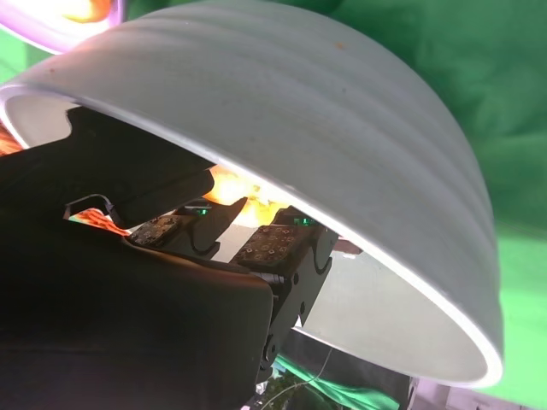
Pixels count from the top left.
From where this photo was taken, how far away is the spot at (502,100) (centimetres)? Return JSON.
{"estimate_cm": 11.6}
From where this photo was taken, how far away is the spot at (456,61) (centimetres)? Return JSON.
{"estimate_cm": 11.2}
From where this photo was taken, how far away is the spot at (428,76) (centimetres)? Return JSON.
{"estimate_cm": 12.1}
From where this photo was taken, how far away is the spot at (57,30) (centimetres)? Return JSON.
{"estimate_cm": 18.1}
From where this photo was taken, how far away is the spot at (103,351) (centimetres)? Return JSON.
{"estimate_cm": 6.5}
From where this photo was taken, how far away is the spot at (485,160) (centimetres)? Return JSON.
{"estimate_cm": 14.0}
how far away is the spot at (430,18) from the camera in this shot
Answer in centimetres. Return JSON.
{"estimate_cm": 10.4}
